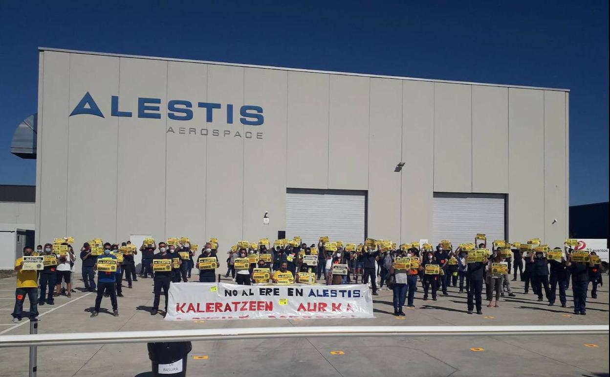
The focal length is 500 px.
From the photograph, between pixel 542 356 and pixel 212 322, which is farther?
pixel 212 322

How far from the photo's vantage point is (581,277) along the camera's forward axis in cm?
1441

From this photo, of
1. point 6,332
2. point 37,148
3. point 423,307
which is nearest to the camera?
point 6,332

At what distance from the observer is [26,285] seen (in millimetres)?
12078

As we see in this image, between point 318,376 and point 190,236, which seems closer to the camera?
point 318,376

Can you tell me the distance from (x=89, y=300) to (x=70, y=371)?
424 inches

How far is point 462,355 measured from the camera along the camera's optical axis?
5891 millimetres

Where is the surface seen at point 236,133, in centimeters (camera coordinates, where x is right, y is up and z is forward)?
(-387, 312, 2842)

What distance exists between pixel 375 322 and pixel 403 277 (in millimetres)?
1602

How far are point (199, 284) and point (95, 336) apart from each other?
9.77 metres

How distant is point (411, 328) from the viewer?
3.86 meters

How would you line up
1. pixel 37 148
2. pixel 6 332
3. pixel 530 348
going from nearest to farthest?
pixel 530 348 < pixel 6 332 < pixel 37 148

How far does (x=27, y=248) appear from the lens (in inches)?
526

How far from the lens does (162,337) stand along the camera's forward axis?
3.63 meters

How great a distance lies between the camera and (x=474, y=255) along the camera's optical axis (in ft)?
45.7

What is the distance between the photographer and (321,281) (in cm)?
2364

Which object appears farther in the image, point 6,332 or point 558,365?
point 6,332

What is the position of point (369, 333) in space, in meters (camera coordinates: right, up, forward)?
(0.49, -1.11, 3.84)

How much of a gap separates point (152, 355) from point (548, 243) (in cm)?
3155

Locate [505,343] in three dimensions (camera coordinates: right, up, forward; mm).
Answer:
(2275, -1764, 5684)

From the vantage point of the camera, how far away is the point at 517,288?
21562 millimetres

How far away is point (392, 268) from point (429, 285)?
7.72m

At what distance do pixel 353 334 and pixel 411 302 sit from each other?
11864 mm
